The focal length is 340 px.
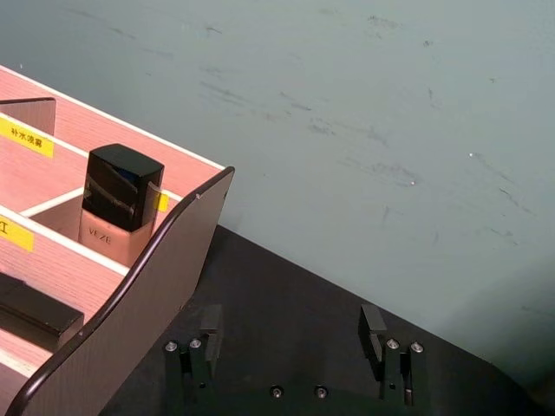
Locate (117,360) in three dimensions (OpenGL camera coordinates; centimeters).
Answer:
(-9.4, -9.1, -20.2)

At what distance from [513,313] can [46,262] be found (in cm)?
46.2

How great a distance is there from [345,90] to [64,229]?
0.291 meters

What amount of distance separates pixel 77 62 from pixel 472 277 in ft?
1.862

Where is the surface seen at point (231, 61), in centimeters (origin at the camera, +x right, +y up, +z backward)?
(-5.0, 16.8, -39.1)

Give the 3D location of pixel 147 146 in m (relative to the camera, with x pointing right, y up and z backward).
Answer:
(-0.103, 0.050, -0.276)

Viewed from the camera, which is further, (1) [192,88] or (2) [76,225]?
(1) [192,88]

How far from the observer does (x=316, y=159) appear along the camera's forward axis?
400 millimetres

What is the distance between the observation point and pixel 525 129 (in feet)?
1.067

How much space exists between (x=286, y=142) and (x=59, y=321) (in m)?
0.290

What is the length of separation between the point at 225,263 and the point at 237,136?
15.4 centimetres

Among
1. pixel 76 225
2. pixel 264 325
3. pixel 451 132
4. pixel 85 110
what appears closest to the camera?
pixel 76 225

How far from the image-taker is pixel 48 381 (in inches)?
5.28

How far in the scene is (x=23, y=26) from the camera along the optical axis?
459 mm

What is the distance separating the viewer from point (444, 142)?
0.351m

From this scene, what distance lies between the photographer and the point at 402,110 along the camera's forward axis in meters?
0.353

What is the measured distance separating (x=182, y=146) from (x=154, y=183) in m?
0.252

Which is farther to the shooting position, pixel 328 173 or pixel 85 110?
pixel 328 173

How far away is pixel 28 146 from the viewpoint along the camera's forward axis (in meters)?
0.241

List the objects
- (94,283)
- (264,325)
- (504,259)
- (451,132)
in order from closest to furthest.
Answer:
(94,283) → (264,325) → (451,132) → (504,259)

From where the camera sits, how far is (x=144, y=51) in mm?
419

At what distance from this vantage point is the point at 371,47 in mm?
341
